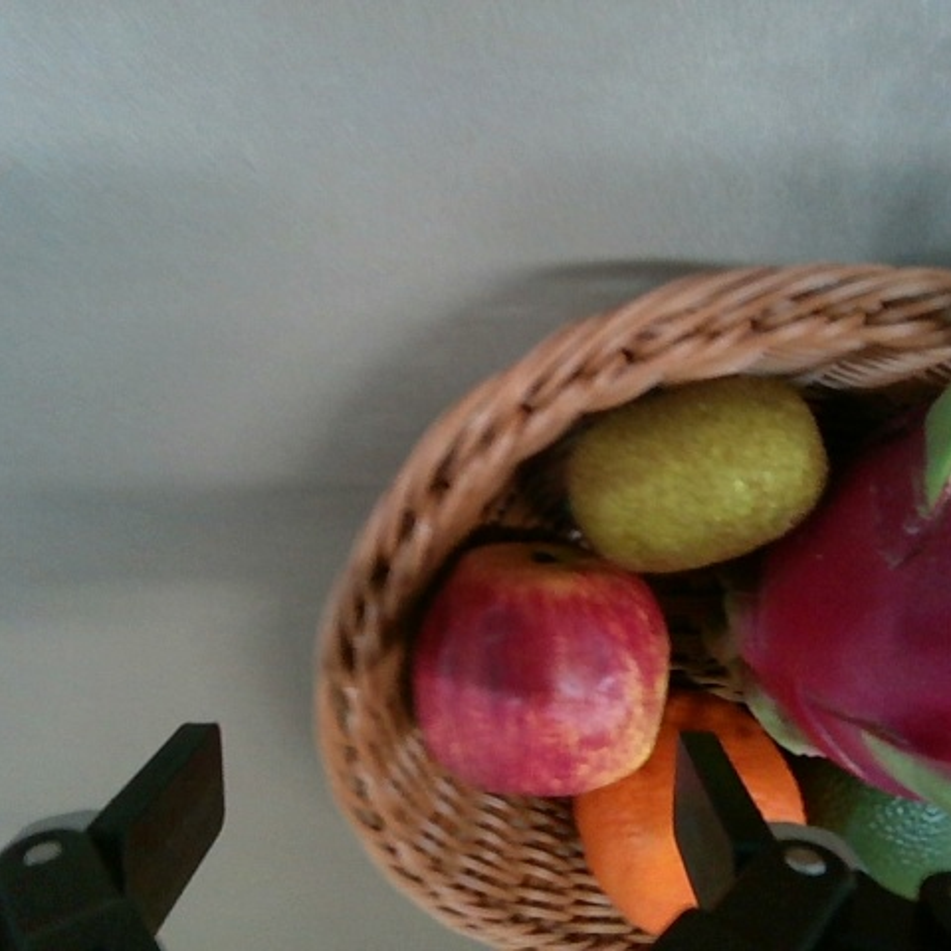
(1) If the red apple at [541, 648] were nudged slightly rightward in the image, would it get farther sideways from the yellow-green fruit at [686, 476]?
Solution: no
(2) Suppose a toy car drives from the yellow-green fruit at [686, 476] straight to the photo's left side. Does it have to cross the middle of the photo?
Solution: yes
